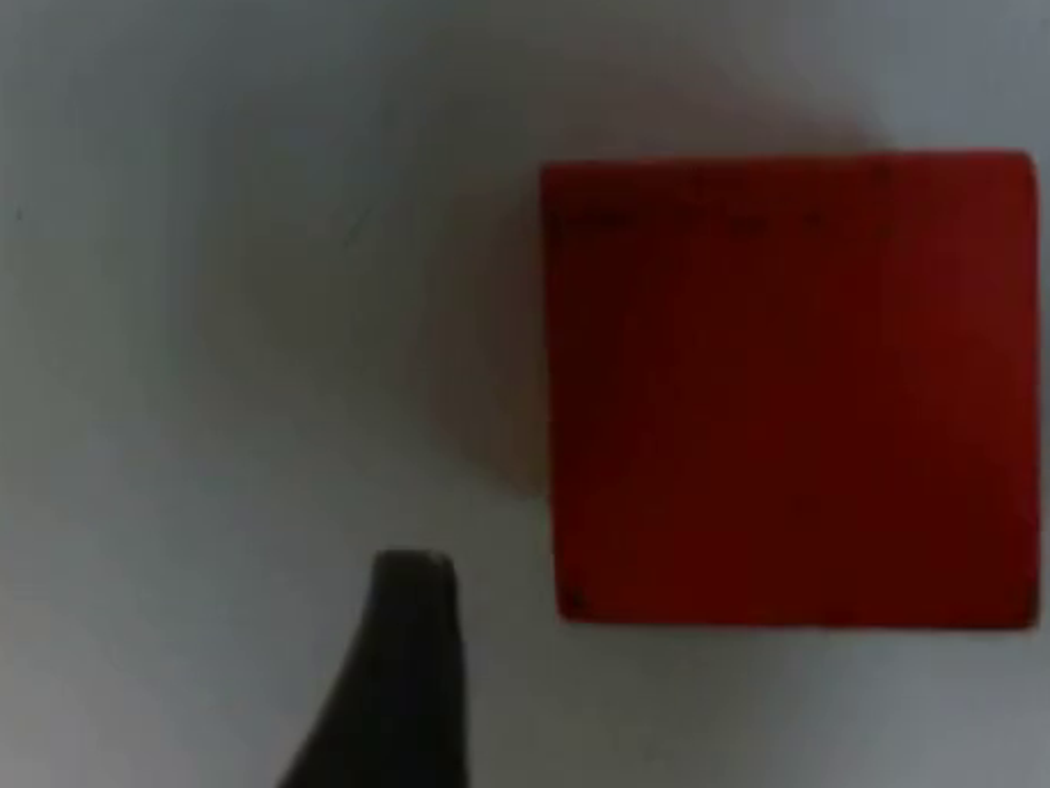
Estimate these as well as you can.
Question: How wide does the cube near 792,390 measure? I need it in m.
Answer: About 0.049 m

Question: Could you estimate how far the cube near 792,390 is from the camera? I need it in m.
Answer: About 0.146 m

